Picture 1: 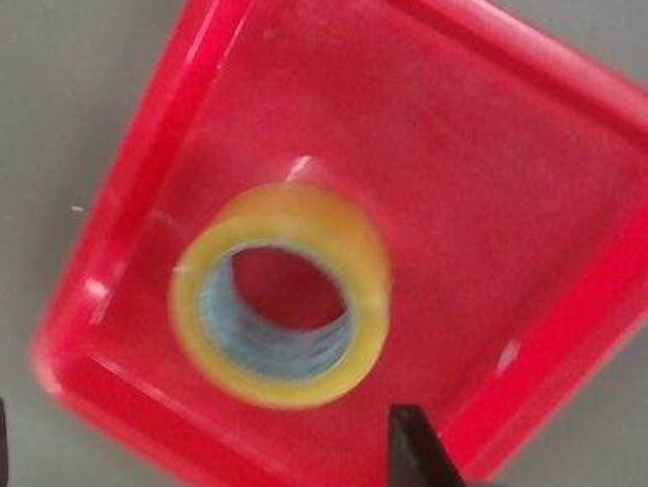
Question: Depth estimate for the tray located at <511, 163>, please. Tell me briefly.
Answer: That's 33 centimeters.

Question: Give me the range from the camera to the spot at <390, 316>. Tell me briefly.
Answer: That's 38 centimeters.

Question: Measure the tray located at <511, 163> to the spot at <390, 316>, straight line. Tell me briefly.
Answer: Best guess: 11 centimeters.

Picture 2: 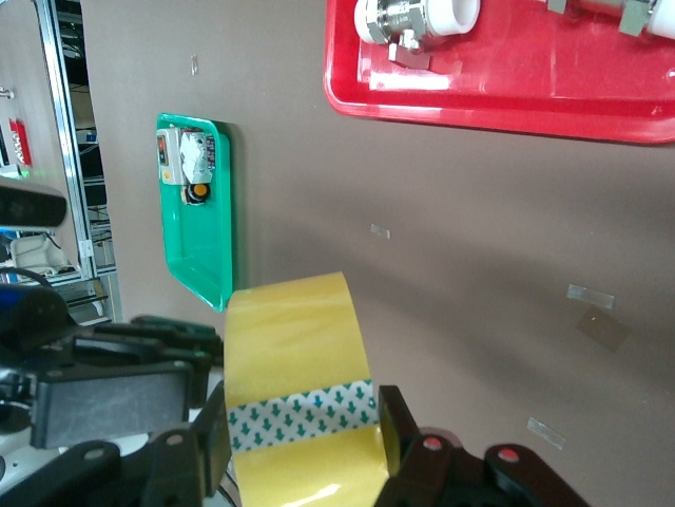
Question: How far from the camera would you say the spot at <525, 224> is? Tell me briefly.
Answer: Close to 33 centimeters.

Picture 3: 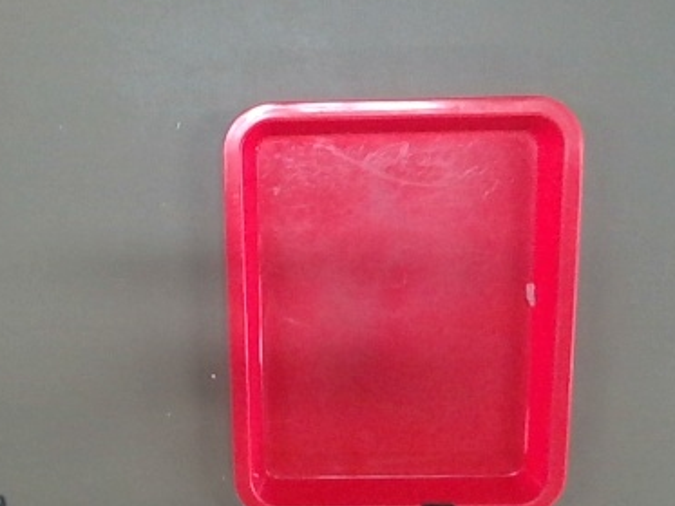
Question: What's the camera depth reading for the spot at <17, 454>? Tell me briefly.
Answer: Maybe 57 centimeters.

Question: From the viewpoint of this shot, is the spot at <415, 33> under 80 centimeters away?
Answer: Yep

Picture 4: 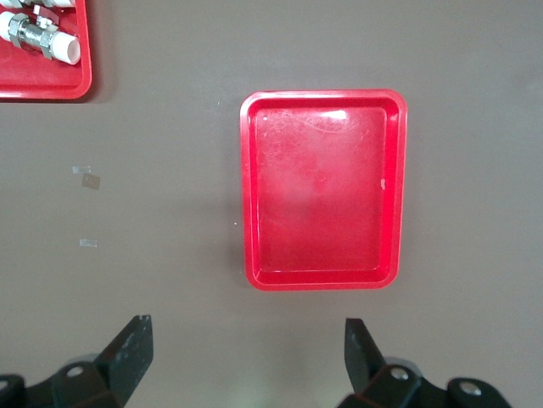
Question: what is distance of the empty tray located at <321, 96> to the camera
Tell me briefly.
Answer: I'd say 51 centimeters.

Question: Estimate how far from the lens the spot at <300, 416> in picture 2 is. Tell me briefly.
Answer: Close to 13 centimeters.

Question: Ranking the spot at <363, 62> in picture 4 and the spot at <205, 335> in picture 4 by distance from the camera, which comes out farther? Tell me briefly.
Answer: That would be the spot at <205, 335> in picture 4.

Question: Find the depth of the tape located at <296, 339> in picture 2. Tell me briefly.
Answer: Looks like 15 centimeters.

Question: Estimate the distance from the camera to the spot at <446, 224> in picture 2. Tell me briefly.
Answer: About 38 centimeters from the camera.

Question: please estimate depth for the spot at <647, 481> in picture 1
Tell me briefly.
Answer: The depth is 40 centimeters.

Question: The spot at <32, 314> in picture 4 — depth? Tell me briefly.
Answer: Its depth is about 61 centimeters.

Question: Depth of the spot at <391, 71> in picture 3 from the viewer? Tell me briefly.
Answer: It's about 54 centimeters away.

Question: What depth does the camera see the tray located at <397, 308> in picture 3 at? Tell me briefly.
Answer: Around 57 centimeters.

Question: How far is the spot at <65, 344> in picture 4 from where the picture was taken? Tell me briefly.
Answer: Roughly 62 centimeters from the viewpoint.

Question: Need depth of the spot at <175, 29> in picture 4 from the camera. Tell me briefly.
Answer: I'd estimate 52 centimeters.

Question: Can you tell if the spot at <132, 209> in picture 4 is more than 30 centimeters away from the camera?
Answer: Yep

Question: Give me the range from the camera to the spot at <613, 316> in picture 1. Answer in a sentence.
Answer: The camera is 33 centimeters from the spot at <613, 316> in picture 1.

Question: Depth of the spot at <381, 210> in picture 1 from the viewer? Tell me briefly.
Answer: Its depth is about 36 centimeters.

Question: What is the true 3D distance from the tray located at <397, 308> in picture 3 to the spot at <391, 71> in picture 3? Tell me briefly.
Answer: Approximately 18 centimeters.

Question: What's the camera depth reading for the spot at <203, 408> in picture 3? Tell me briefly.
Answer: Roughly 57 centimeters from the viewpoint.

